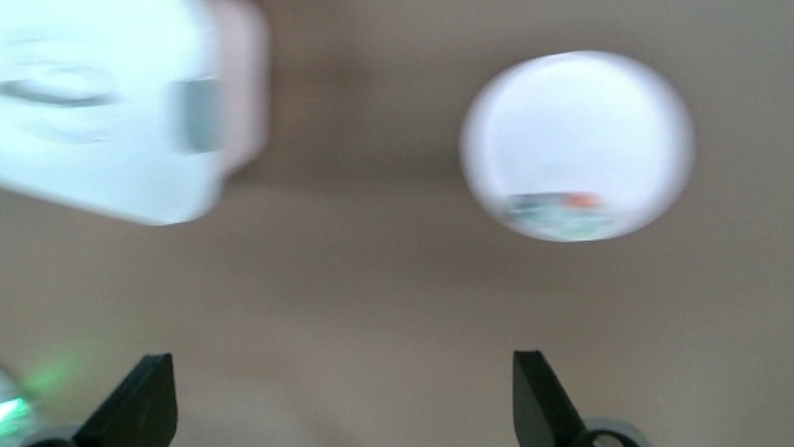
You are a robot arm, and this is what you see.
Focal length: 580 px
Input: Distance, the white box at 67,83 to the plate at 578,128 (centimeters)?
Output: 48.9cm
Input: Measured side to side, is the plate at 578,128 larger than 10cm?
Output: yes
